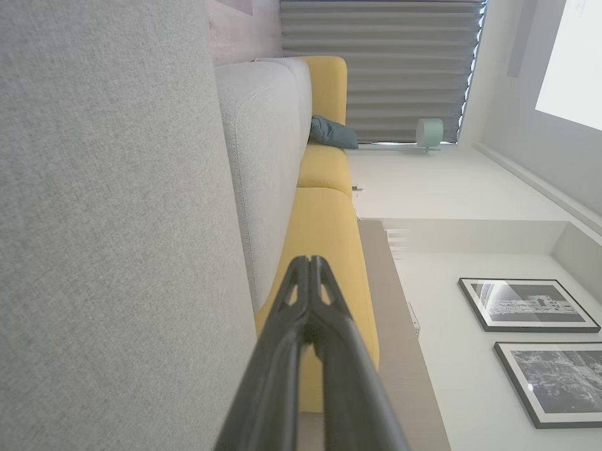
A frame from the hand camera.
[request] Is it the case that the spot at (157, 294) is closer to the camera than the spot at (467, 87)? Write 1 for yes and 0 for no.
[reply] 1
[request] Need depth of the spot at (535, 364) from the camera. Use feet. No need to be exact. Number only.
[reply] 5
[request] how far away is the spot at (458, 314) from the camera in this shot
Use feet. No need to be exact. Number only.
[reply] 6
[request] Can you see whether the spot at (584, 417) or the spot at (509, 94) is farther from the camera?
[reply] spot at (509, 94)
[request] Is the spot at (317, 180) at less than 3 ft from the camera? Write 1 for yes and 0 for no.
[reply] 0
